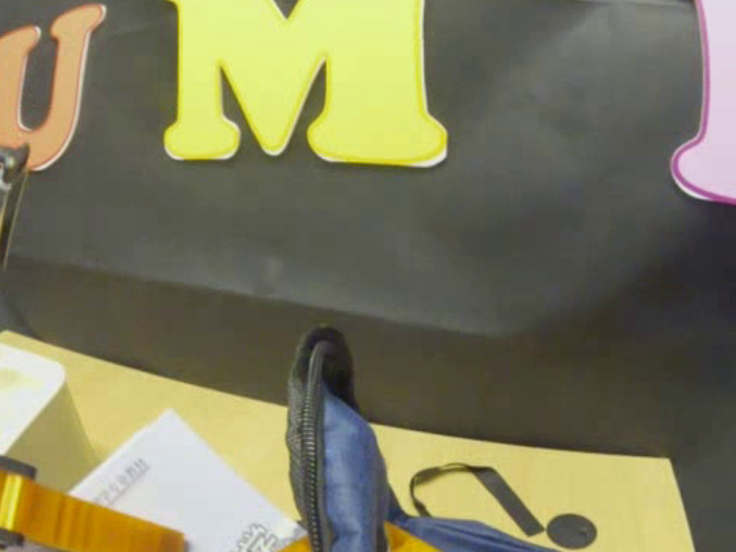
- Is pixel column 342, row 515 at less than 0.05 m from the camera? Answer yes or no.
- no
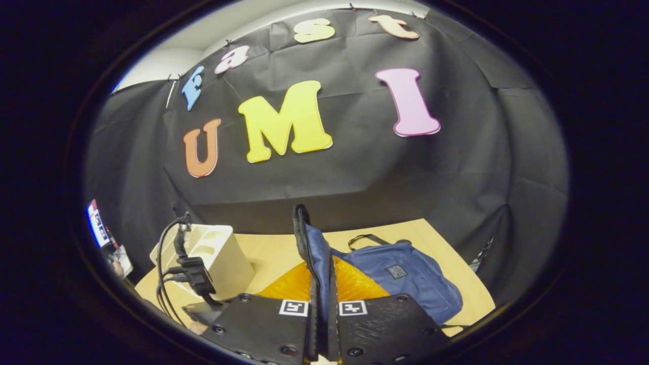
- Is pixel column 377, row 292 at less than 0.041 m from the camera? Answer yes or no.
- no
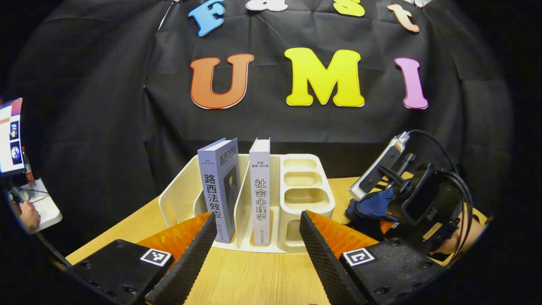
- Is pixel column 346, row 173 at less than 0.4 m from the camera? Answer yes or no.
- no
